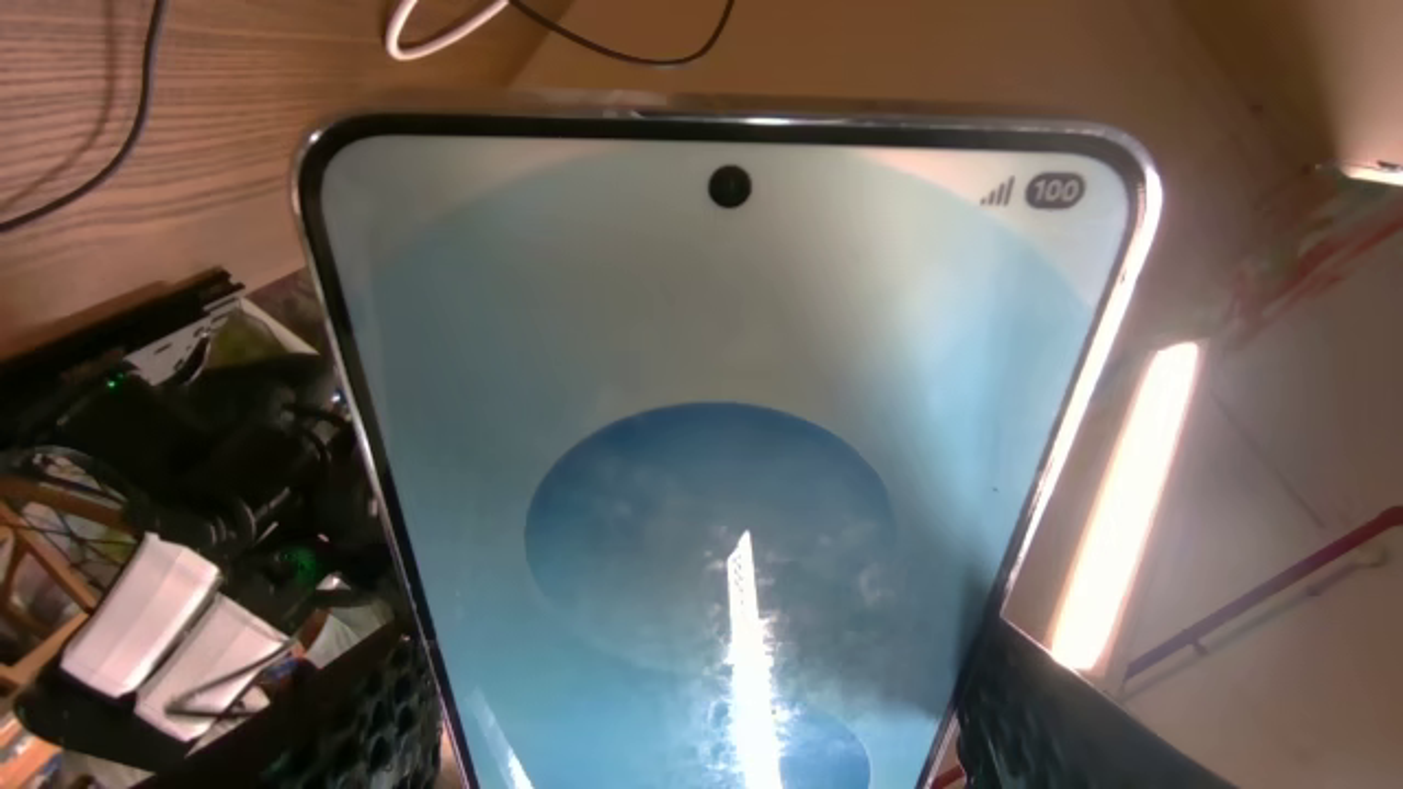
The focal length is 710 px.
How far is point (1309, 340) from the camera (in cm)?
208.3
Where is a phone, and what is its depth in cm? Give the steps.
Position in the image: (724, 336)
Endpoints: (362, 448), (1066, 448)
Size in the image = 1066 − 362 = 704 px
Physical size ≈ 7.4 cm
Distance from the camera = focal length × physical size / size in the image = 710 × 7.4 / 704 = 7.5 cm
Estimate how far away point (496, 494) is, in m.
0.078
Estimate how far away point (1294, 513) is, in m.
1.956
